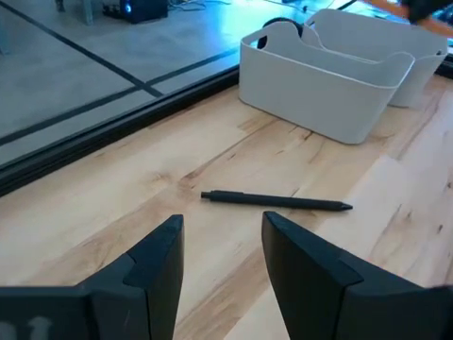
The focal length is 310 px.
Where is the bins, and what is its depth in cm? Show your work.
Position in the image: (318, 94)
Endpoints: (240, 63), (388, 101)
Apparent size = sqrt((388 - 240)^2 + (101 - 63)^2) = 153 px
Real size ≈ 17.5 cm
Distance = focal length * real size / apparent size = 310 * 17.5 / 153 = 35.5 cm
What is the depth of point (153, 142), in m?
0.355
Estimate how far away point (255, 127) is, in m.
0.389
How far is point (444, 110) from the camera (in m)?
0.452
